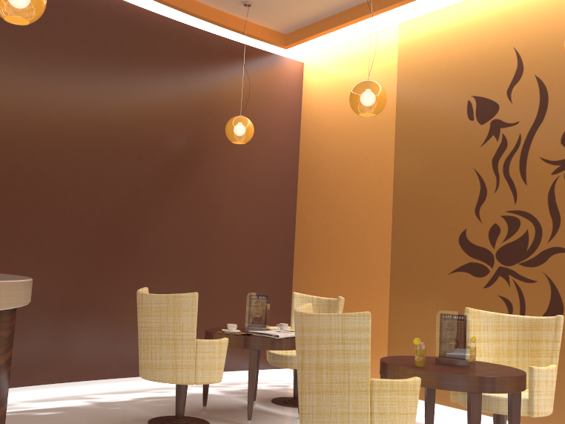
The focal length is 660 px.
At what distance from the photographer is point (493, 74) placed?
5.99 m

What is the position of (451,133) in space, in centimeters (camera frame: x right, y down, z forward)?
(159, -74, 629)

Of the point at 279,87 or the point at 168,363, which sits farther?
the point at 279,87

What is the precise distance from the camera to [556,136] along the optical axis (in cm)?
547

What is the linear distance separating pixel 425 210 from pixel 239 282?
2.24 meters

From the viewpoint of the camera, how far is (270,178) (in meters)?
7.71

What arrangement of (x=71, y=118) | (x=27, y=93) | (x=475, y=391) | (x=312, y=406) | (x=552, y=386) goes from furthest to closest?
(x=71, y=118) > (x=27, y=93) > (x=552, y=386) > (x=475, y=391) > (x=312, y=406)

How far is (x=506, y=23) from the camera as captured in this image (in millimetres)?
5939

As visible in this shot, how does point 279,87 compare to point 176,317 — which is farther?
point 279,87

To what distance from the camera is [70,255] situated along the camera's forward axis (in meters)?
5.94

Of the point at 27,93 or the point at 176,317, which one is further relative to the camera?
the point at 27,93

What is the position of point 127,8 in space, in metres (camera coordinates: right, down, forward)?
(-1.55, -2.03, 6.48)

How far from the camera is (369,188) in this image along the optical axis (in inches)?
277

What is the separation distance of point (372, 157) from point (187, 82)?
2.14 metres

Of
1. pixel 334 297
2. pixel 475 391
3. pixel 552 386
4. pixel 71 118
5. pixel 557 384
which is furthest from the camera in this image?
pixel 334 297

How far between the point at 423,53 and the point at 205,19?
7.61 ft

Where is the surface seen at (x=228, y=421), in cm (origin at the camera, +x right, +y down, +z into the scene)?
(-44, 166, 526)

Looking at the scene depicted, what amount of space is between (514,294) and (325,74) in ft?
11.4

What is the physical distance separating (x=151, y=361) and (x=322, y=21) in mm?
4250

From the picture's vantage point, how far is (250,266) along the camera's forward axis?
7477 millimetres

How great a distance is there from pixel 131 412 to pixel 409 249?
9.93 ft

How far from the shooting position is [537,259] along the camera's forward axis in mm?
5498

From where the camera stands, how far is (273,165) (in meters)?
7.75
